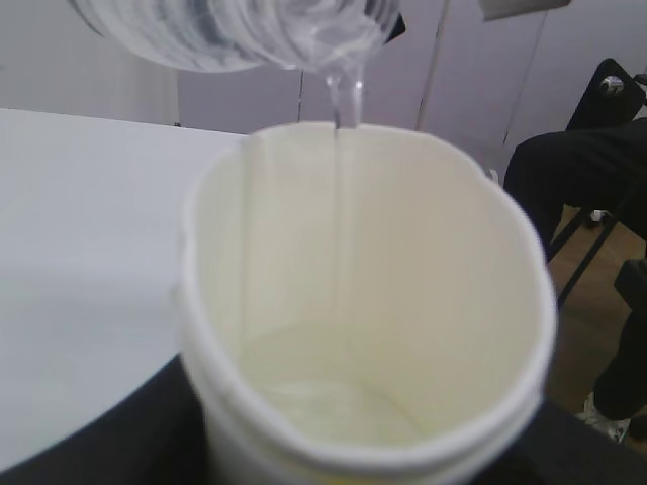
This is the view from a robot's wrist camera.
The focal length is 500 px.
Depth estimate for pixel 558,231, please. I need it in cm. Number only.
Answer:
163.7
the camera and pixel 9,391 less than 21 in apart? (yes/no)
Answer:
Yes
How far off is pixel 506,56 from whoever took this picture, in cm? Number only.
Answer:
165.6
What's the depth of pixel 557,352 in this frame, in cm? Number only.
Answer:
132.7
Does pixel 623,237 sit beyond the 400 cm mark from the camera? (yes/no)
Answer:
No
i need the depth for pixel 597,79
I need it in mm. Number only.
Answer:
1295
